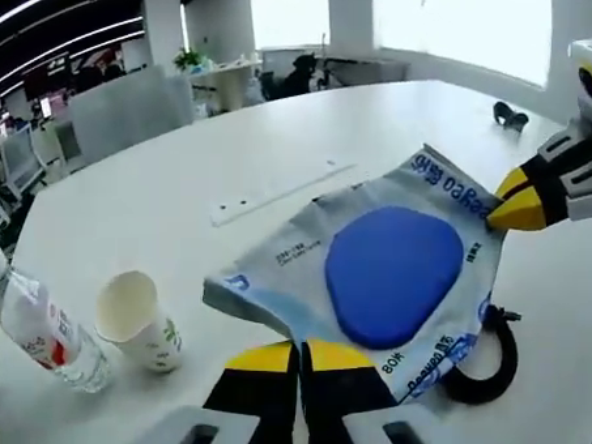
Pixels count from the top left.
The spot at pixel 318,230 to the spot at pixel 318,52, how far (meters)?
Close to 3.384 meters.
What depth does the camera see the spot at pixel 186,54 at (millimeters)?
The spot at pixel 186,54 sits about 2786 millimeters away.
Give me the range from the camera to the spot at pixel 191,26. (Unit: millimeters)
Around 4888 millimeters.
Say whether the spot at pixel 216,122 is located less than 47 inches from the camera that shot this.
Yep
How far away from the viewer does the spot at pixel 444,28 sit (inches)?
Looks like 67.1 inches.
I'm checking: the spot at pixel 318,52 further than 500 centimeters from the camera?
Nope
